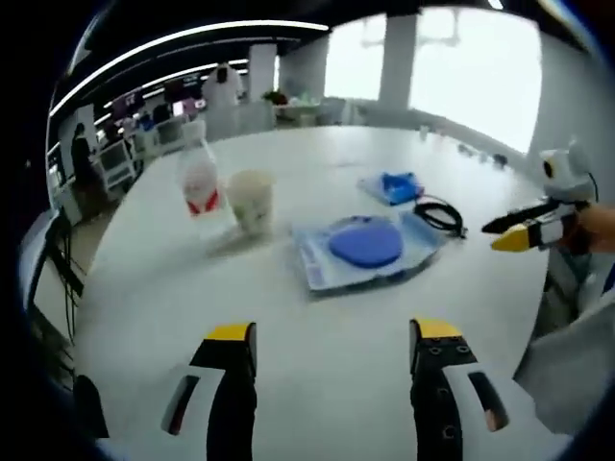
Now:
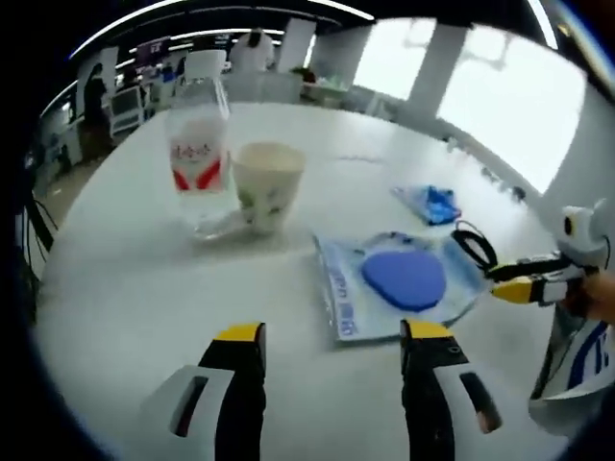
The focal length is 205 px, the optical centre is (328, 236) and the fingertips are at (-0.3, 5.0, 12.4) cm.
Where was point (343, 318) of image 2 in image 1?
[313, 276]
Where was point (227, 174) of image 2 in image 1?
[223, 197]
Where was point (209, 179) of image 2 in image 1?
[213, 203]
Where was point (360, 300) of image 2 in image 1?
[327, 264]
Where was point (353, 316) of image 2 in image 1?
[321, 274]
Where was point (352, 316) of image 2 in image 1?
[320, 274]
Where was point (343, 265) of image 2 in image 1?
[312, 243]
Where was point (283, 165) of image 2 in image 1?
[259, 182]
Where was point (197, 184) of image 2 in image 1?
[205, 208]
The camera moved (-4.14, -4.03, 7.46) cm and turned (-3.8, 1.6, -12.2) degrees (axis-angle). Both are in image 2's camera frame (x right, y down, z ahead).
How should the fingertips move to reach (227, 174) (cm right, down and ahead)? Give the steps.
Match in image 1: (223, 197)
Lens distortion: too large to triangulate
Depth: about 15.2 cm
Right of the camera: about -8.5 cm
Down from the camera: about -5.2 cm
From the fingertips = (right, down, depth) - fingertips = (-8.5, -5.2, 15.2) - (-0.3, 5.0, 12.4) = (-8.2, -10.2, 2.8) cm
Between the fingers? no
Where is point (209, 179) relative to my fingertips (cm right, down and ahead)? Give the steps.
Match in image 1: (213, 203)
Lens distortion: too large to triangulate
Depth: about 13.9 cm
Right of the camera: about -9.4 cm
Down from the camera: about -4.6 cm
From the fingertips = (right, down, depth) - fingertips = (-9.4, -4.6, 13.9) - (-0.3, 5.0, 12.4) = (-9.1, -9.6, 1.5) cm
Between the fingers? no
